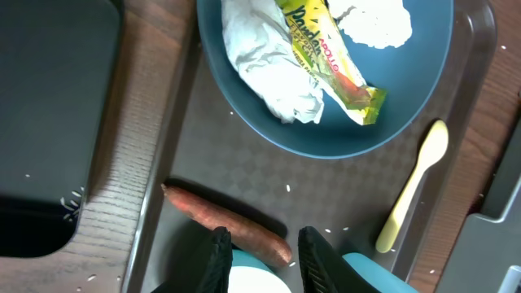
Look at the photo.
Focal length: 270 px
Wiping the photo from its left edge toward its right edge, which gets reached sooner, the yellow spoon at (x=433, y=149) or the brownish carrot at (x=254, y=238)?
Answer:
the brownish carrot
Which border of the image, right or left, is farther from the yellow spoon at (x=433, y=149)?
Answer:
left
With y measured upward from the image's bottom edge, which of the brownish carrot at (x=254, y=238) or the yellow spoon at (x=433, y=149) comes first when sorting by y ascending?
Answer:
the brownish carrot
